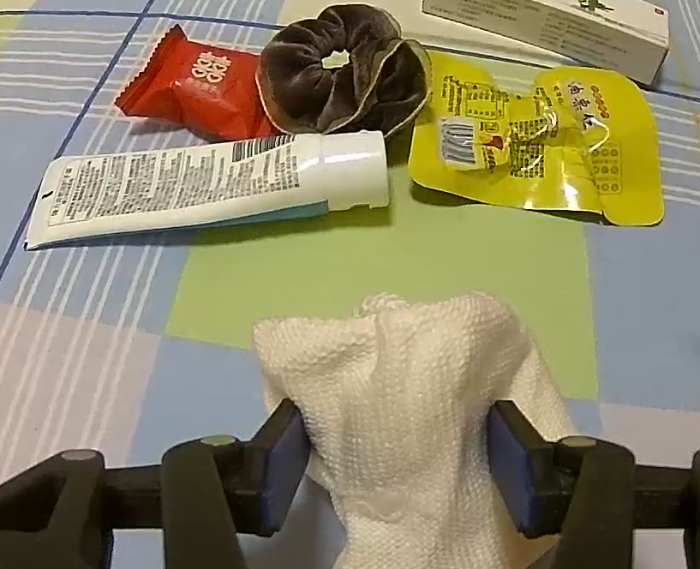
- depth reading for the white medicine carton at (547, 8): 28 centimeters
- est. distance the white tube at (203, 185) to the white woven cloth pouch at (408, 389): 13 centimeters
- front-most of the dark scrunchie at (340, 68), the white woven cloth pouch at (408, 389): the white woven cloth pouch
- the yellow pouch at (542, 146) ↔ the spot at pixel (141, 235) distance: 16 centimeters
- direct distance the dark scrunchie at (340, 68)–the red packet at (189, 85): 6 centimeters
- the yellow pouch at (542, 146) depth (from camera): 25 centimeters
